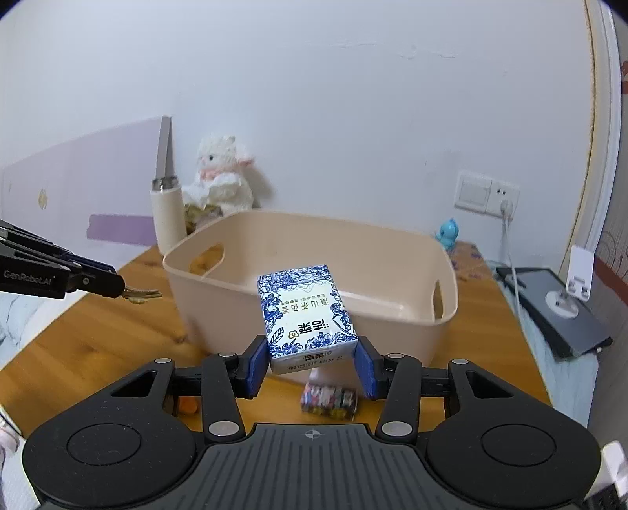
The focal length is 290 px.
(1) Check whether the distance from the camera to the blue figurine near (448,232) exceeds 300 mm. Answer yes or no.
Solution: yes
(2) the spot at pixel (375,390) further from lens than the beige plastic tub near (393,334)
Answer yes or no.
Solution: no
(3) Give the range difference of the small colourful box near (330,398) relative to the blue-and-white tissue pack near (304,310). (in mm) Answer in a sentence.
Solution: The additional distance from the camera to the small colourful box near (330,398), beyond the blue-and-white tissue pack near (304,310), is 109 mm.
